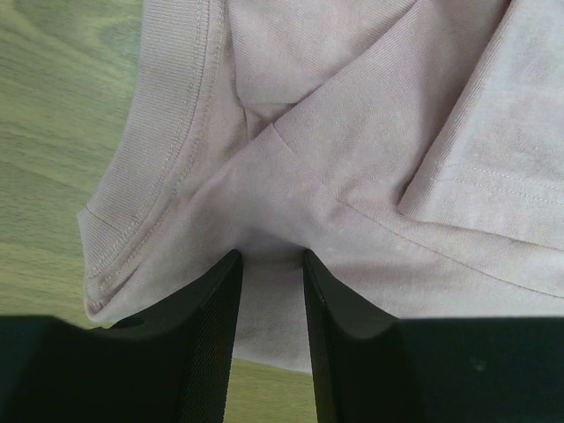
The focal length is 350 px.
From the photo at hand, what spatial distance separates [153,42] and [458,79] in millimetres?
116

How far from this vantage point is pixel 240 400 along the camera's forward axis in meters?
0.176

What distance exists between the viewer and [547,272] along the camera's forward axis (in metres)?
0.166

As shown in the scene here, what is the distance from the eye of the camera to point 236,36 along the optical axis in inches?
4.71

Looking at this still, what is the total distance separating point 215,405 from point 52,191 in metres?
0.103

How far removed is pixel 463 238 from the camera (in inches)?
6.21

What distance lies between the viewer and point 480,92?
0.435ft

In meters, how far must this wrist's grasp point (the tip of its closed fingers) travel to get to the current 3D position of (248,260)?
0.011

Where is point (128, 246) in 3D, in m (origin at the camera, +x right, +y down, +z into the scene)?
(-0.065, 0.012, 0.143)

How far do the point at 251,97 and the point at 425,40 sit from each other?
0.227 feet

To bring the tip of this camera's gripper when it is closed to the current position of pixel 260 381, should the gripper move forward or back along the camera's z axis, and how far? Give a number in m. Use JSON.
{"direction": "forward", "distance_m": 0.024}

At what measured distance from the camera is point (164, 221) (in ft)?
0.463

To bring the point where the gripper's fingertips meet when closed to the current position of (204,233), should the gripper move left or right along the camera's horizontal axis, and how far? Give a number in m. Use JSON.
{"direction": "left", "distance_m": 0.028}

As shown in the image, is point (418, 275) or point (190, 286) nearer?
point (190, 286)

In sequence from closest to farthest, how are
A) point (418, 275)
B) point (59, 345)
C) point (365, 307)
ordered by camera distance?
point (59, 345), point (365, 307), point (418, 275)

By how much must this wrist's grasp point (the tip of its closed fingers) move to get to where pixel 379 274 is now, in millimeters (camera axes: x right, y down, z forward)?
(50, 11, 11)

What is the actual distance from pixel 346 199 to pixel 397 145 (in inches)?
1.17

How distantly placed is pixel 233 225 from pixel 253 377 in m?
0.083

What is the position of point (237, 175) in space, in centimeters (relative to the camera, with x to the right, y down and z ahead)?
(-1.9, -1.6, 13.8)

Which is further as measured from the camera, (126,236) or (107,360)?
(126,236)

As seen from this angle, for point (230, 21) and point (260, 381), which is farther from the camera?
point (260, 381)

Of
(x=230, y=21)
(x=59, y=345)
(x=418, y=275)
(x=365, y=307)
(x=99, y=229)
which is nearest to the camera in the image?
(x=59, y=345)

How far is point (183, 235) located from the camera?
0.470ft

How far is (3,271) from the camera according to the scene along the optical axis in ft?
0.471

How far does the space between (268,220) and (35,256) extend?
9.9 cm

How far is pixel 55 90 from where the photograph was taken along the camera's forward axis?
0.125 meters

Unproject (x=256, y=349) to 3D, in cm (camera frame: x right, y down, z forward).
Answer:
(-1.3, 6.4, 16.7)
